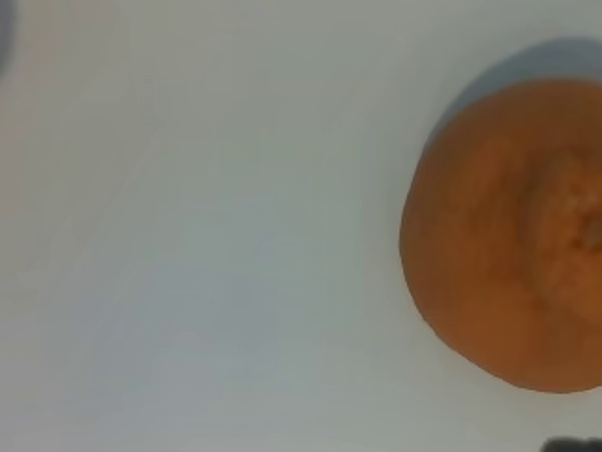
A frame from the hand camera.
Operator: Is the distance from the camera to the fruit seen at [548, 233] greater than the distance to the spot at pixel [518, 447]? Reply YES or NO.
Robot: NO
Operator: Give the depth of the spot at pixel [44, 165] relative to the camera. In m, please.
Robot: 0.34m
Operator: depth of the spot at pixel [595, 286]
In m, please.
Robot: 0.27m
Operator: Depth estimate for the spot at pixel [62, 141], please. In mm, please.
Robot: 334mm
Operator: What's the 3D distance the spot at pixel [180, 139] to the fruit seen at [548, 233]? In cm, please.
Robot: 13cm
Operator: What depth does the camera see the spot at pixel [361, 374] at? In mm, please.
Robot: 343mm
